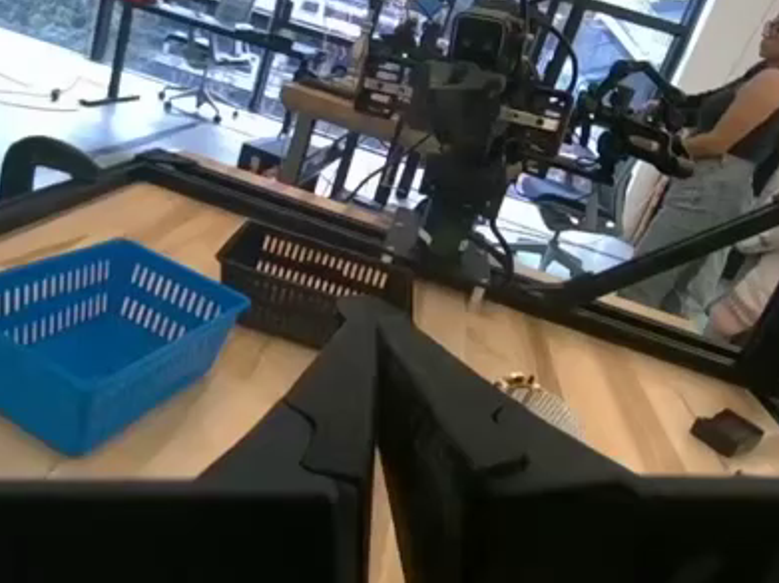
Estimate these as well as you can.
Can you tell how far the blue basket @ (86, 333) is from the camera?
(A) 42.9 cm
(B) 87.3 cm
A
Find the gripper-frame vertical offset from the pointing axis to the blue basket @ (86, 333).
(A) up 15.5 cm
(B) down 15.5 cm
B
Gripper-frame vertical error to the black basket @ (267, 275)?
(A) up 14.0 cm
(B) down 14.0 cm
B
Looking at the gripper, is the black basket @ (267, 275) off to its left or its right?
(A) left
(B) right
A
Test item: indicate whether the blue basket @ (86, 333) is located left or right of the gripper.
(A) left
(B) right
A
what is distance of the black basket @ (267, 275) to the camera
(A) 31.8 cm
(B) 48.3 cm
B
